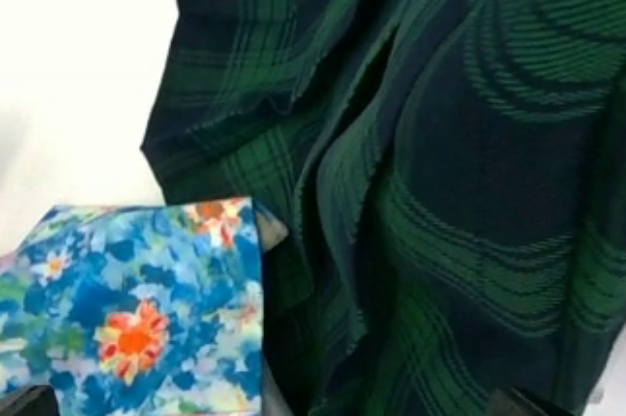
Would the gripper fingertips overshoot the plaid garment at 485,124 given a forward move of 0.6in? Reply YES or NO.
NO
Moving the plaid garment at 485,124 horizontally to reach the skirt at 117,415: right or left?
Left
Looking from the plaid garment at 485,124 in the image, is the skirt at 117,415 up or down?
Down
